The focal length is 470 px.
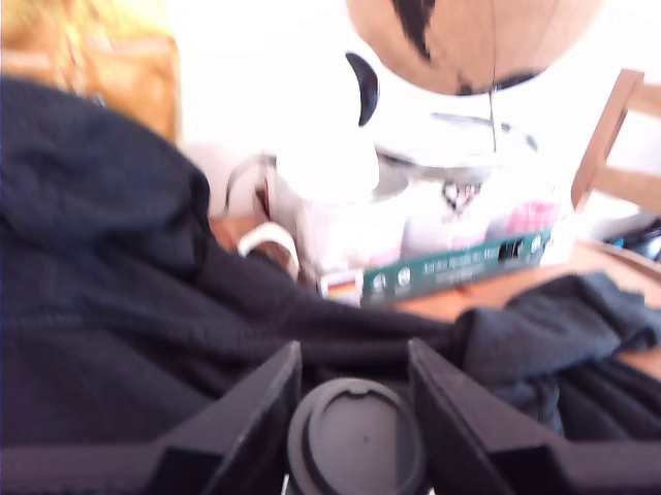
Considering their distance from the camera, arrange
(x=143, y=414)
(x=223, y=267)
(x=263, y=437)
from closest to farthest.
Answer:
(x=263, y=437)
(x=143, y=414)
(x=223, y=267)

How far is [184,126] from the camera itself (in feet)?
1.55

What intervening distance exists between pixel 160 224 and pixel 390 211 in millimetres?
190

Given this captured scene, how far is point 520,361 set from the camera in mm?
324

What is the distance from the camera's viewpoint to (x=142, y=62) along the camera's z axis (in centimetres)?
38.1

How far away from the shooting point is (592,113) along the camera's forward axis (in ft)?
2.31

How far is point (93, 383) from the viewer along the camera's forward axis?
1.007 feet

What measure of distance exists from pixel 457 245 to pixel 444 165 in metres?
0.08

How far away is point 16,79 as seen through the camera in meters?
0.33

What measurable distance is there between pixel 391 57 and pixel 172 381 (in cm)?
35.7

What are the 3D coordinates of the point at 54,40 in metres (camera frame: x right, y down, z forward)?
(-0.213, -0.157, 0.357)

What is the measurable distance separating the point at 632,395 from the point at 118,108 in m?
0.46

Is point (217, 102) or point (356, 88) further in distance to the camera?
point (217, 102)

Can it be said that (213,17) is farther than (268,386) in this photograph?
Yes

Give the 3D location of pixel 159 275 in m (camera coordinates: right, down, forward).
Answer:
(-0.139, 0.024, 0.372)

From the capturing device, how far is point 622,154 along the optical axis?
72.1 cm

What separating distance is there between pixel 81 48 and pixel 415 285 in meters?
0.35

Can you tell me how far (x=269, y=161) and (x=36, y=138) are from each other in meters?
0.21

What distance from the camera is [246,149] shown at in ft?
1.67

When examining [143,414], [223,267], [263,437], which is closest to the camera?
[263,437]

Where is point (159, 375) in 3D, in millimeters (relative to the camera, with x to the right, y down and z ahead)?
(-117, 88, 315)

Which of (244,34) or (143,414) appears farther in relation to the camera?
(244,34)

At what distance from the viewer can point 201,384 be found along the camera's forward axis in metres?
0.34
